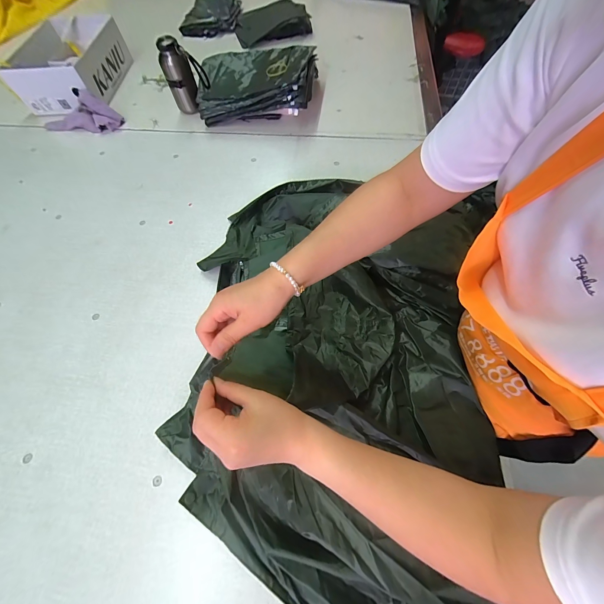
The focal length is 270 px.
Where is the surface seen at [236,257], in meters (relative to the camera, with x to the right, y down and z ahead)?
(-0.142, -0.096, 0.571)

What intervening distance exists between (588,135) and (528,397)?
298 mm

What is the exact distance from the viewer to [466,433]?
16.16 inches

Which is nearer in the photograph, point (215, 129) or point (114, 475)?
point (114, 475)

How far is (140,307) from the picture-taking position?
0.535 m

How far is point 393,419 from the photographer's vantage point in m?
0.406

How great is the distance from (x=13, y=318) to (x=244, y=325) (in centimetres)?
57.7

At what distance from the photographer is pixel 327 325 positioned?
481 millimetres

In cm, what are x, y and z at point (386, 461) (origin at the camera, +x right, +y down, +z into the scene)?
(8.2, 15.6, 26.0)

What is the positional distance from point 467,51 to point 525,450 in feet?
8.056

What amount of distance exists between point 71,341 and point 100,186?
0.421 metres

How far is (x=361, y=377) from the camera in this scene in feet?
1.387

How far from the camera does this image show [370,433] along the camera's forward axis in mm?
351

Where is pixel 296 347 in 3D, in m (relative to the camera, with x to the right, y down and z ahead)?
(-0.010, 0.079, 0.464)

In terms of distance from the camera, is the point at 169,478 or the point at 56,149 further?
the point at 56,149

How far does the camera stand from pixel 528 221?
0.218 meters

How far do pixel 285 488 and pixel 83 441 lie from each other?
1.134 ft

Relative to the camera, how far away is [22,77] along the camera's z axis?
766 mm

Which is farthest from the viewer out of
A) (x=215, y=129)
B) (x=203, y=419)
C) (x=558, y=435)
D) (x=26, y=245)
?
(x=215, y=129)

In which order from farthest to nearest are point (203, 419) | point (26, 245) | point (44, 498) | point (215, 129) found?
point (215, 129) > point (26, 245) > point (44, 498) > point (203, 419)

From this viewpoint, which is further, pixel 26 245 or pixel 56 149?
pixel 56 149

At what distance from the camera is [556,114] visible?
17.9cm

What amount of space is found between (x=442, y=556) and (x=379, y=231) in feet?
1.034
